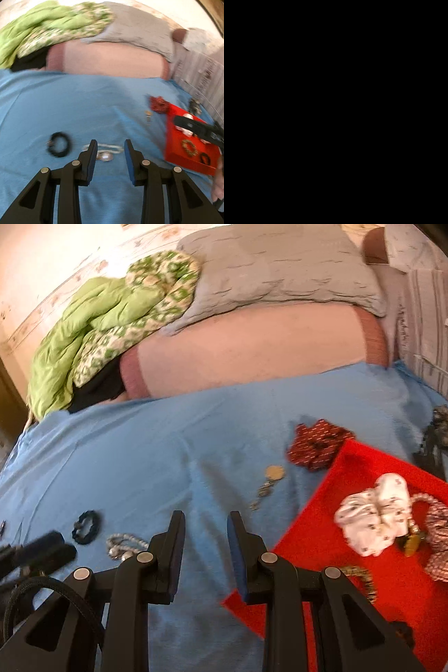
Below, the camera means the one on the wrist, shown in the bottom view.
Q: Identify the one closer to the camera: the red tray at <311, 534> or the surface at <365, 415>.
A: The red tray at <311, 534>.
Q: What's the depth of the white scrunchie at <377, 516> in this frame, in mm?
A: Its depth is about 147 mm.
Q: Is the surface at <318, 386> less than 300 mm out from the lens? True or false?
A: False.
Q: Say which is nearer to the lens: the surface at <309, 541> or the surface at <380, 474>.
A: The surface at <309, 541> is nearer the lens.
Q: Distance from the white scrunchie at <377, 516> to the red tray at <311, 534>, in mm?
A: My estimate is 70 mm.
